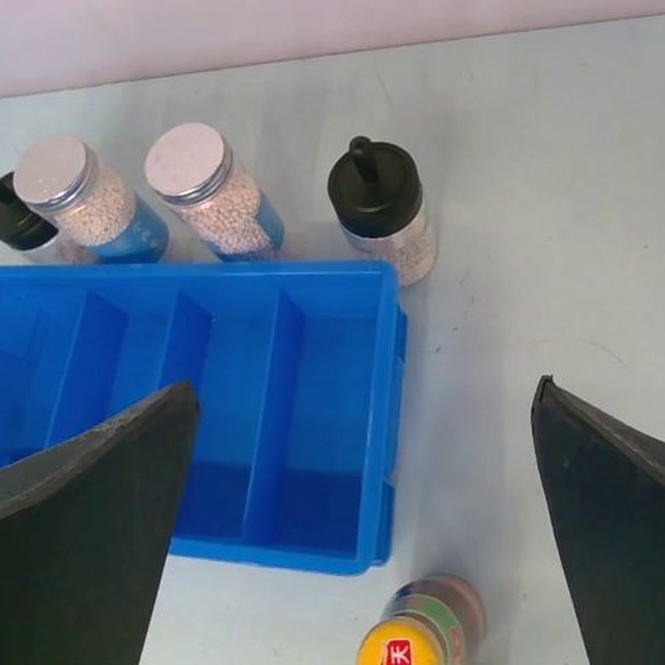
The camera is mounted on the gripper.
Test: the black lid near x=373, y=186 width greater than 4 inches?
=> Nope
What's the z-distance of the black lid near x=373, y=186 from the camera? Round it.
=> Close to 15 inches.
